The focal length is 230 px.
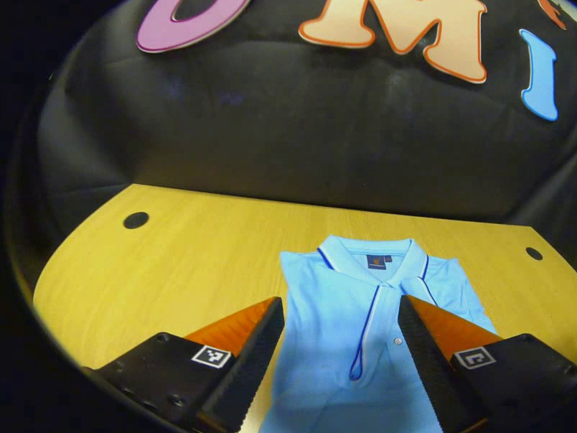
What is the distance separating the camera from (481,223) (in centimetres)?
38.5

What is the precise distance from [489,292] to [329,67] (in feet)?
1.48

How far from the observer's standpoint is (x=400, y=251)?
0.990ft

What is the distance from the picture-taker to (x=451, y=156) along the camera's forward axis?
12.72 inches

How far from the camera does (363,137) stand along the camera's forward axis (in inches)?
13.07

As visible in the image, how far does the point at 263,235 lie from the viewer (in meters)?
0.34

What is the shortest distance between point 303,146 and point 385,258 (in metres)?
0.23

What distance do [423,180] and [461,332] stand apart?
1.186 feet

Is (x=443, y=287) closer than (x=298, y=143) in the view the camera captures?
Yes

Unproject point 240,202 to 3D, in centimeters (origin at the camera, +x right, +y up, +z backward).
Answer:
(-9.0, 2.8, -42.0)

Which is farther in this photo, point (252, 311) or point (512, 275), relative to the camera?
point (512, 275)

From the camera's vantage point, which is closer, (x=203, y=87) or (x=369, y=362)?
(x=369, y=362)

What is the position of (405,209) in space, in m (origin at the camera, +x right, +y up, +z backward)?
(0.230, 0.015, -0.410)

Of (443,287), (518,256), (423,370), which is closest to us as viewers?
(423,370)

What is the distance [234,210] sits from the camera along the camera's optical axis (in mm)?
397

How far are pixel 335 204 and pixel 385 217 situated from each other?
99 mm

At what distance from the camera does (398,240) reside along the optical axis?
13.45 inches

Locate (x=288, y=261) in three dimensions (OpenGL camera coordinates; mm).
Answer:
(-1, -63, -281)

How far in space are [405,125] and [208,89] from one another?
1.086 feet

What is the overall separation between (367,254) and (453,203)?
10.22 inches

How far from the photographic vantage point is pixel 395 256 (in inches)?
11.61

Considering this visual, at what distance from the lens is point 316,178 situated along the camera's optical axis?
38.9 centimetres

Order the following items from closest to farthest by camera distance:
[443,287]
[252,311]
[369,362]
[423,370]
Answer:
[423,370], [252,311], [369,362], [443,287]
